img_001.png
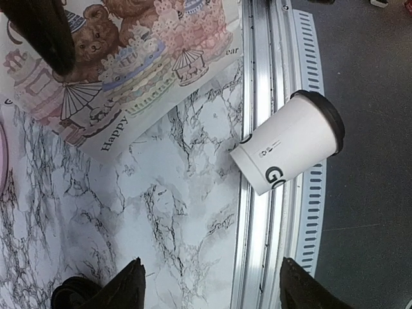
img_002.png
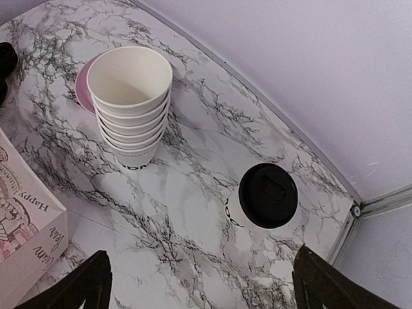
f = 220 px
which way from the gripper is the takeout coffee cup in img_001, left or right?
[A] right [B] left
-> A
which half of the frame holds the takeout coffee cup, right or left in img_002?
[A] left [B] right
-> A
